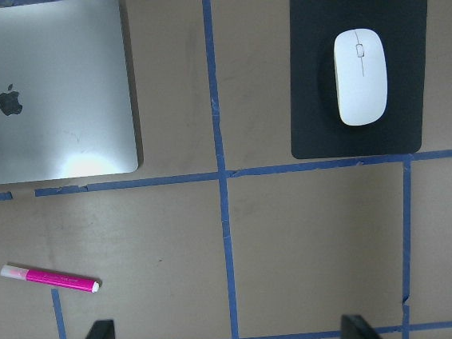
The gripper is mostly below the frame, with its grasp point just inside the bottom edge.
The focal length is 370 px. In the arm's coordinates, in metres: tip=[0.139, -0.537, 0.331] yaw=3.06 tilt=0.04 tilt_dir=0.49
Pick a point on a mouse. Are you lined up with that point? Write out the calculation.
Mouse: pixel (358, 52)
Spot straight below the gripper: (217, 206)
Gap right in the image ≈ 0.168 m
Gap up in the image ≈ 0.187 m
Image right, in the arm's axes = (cos(yaw), sin(yaw)) = (cos(3.06), sin(3.06)) = (-0.997, 0.082)
Image up, in the arm's axes = (-sin(yaw), cos(yaw)) = (-0.082, -0.997)
Move = gap right * image right + gap up * image up = 0.168 * (-0.997, 0.082) + 0.187 * (-0.082, -0.997) = (-0.183, -0.173) m
Goal = tip + move = (0.139, -0.537) + (-0.183, -0.173) = (-0.044, -0.710) m
Distance to move = sqrt((-0.183)^2 + (-0.173)^2) = 0.252 m
Lined up (within 0.02 m)? 0.252 >= 0.02, so no
